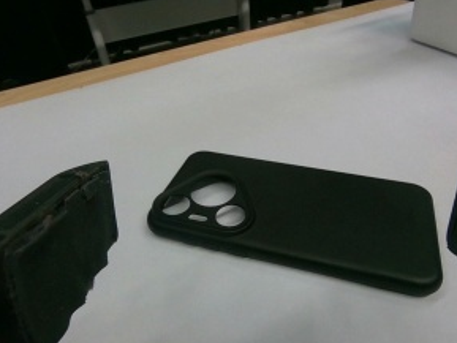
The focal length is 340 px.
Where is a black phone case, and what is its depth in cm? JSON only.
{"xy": [342, 225], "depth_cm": 19.5}
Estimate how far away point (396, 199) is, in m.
0.21
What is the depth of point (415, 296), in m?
0.17
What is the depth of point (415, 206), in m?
0.20
